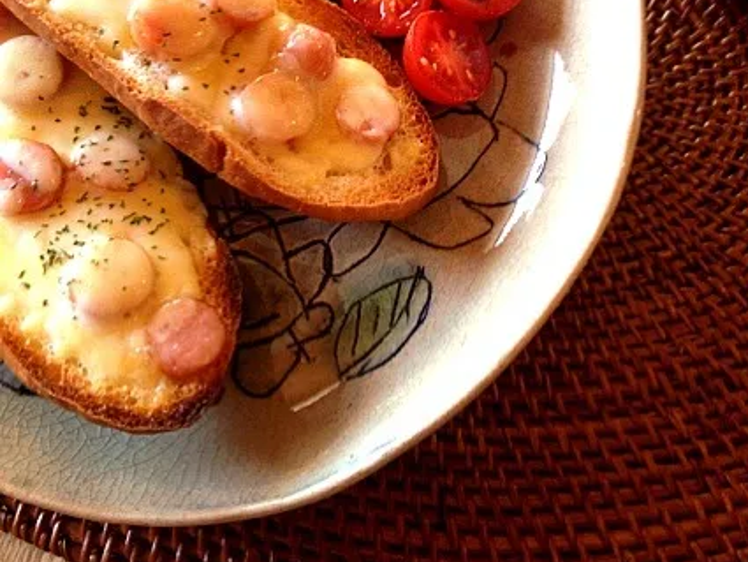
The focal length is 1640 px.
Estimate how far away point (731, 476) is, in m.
0.41
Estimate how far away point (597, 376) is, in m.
0.43
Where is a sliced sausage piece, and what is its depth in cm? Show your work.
Pixel: (171, 23)
Opposite edges: (132, 4), (213, 43)
Size in the image = sqrt((213 - 132)^2 + (43 - 4)^2) = 90 px
Actual size ≈ 2.4 cm
Depth = focal length * actual size / size in the image = 1640 * 2.4 / 90 = 43.7 cm
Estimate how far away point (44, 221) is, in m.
0.42
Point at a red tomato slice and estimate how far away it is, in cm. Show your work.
Pixel: (446, 59)
Opposite edges: (421, 14), (470, 99)
Size in the image = sqrt((470 - 421)^2 + (99 - 14)^2) = 98 px
Actual size ≈ 2.7 cm
Depth = focal length * actual size / size in the image = 1640 * 2.7 / 98 = 45.2 cm
